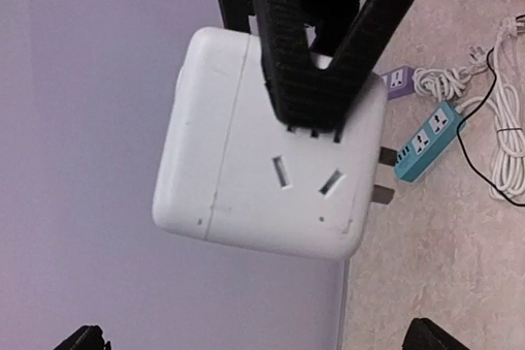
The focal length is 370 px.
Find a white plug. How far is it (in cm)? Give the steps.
Pixel: (250, 183)
Opposite edges: (170, 125), (374, 169)
Span in the image = sqrt((374 - 170)^2 + (169 - 125)^2) = 209 px
Real span ≈ 5.6 cm
Distance = focal length * real span / span in the image = 370 * 5.6 / 209 = 9.9 cm
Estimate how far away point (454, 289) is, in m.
0.463
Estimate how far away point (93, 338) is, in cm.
8.7
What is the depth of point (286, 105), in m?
0.089
